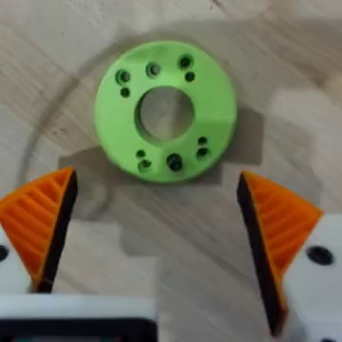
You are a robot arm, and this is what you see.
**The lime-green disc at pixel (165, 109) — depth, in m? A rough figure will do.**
Close to 0.23 meters.

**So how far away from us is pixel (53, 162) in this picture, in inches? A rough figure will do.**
Approximately 10 inches.

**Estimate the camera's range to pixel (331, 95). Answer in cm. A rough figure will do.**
Close to 23 centimeters.

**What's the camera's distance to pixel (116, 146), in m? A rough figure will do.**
Looks like 0.22 meters.

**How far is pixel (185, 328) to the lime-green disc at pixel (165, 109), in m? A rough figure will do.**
Looks like 0.18 meters.

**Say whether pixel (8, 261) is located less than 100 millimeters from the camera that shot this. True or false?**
false

